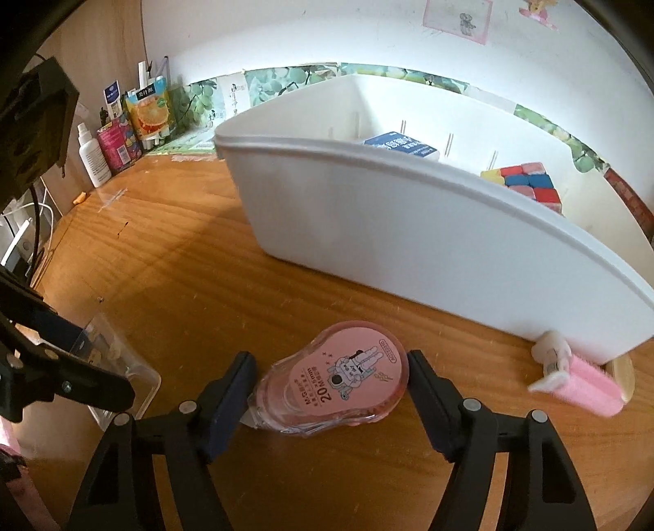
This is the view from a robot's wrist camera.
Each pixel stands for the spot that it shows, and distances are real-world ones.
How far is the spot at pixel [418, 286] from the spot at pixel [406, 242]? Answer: approx. 3.1 centimetres
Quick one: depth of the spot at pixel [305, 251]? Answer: approx. 13.9 centimetres
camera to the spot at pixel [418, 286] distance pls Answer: approx. 12.5 centimetres
